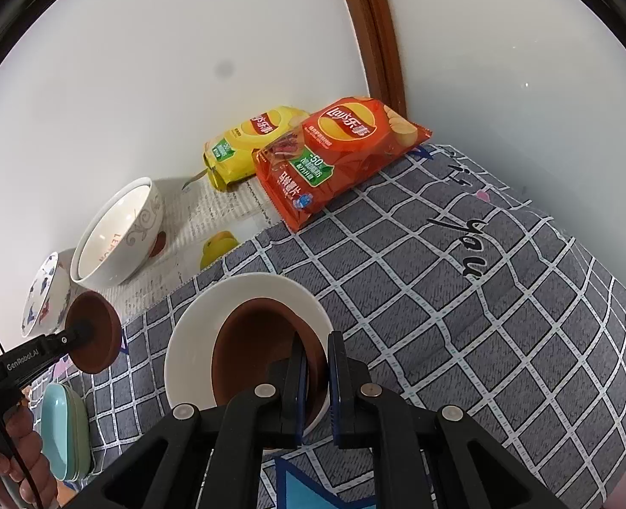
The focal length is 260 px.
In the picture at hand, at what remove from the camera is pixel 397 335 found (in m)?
0.172

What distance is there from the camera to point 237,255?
0.882ft

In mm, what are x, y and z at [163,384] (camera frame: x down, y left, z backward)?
(126, 151, -208)

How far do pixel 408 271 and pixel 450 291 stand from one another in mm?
42

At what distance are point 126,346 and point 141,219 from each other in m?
0.159

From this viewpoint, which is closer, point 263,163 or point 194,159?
point 263,163

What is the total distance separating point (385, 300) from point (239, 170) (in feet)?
0.835

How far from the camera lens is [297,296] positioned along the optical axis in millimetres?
168

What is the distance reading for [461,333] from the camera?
16.9 centimetres

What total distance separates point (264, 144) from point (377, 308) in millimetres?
264

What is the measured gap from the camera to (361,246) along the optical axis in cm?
23.9

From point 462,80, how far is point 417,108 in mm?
142

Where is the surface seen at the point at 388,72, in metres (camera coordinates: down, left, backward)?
(-0.358, -0.144, -0.408)

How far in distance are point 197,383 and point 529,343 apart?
25.5 centimetres

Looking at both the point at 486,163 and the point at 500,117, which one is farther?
the point at 486,163

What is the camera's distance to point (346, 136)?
0.263m

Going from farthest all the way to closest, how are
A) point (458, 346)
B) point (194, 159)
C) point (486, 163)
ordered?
1. point (194, 159)
2. point (486, 163)
3. point (458, 346)

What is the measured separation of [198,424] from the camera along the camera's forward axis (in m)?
0.060

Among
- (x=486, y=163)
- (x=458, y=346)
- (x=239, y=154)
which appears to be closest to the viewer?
(x=458, y=346)

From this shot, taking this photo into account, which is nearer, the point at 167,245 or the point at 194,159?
the point at 167,245

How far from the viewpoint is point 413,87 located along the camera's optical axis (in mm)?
405

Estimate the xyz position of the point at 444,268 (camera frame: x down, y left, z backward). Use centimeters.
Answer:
(1.0, -10.4, -18.9)

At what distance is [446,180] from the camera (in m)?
0.266
